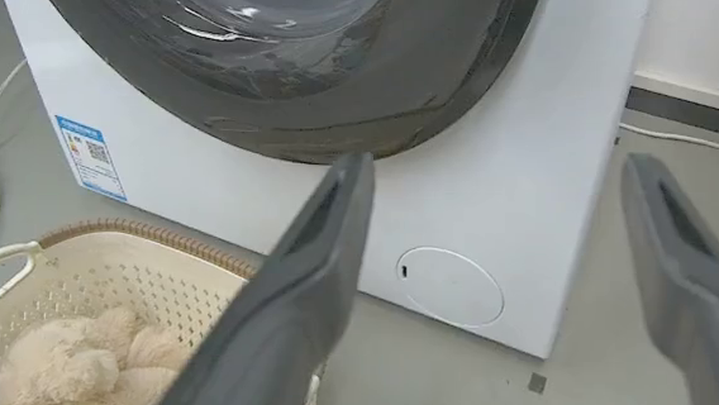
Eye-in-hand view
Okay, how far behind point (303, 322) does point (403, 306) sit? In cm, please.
About 59.1 centimeters.
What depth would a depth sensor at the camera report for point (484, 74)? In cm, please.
About 38.0 centimeters.
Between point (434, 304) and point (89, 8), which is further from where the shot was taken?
Point (434, 304).
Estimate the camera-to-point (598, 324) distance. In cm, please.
About 67.5 centimeters.
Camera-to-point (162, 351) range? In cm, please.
About 60.8 centimeters.
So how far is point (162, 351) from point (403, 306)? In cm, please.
About 22.9 centimeters.
